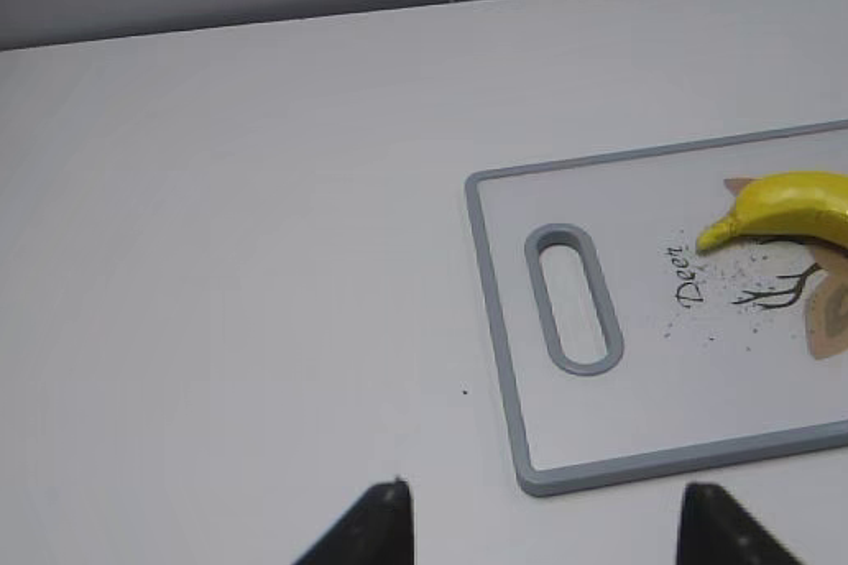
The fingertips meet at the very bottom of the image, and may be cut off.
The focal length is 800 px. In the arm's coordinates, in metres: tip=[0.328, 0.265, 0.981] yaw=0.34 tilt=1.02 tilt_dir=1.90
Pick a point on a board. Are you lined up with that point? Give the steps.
Board: at (658, 455)
Spot straight below the gripper: below the image
Error right in the image ≈ 0.060 m
Error up in the image ≈ 0.138 m
Image right, in the arm's axes = (cos(yaw), sin(yaw)) = (cos(0.34), sin(0.34)) = (0.943, 0.333)
Image up, in the arm's axes = (-sin(yaw), cos(yaw)) = (-0.333, 0.943)
Move = error right * image right + error up * image up = 0.060 * (0.943, 0.333) + 0.138 * (-0.333, 0.943) = (0.011, 0.150) m
Target = tip + move = (0.328, 0.265) + (0.011, 0.150) = (0.339, 0.415) m
Distance to move = sqrt(0.011^2 + 0.150^2) = 0.150 m
Lined up (within 0.02 m)? 0.150 >= 0.02, so no
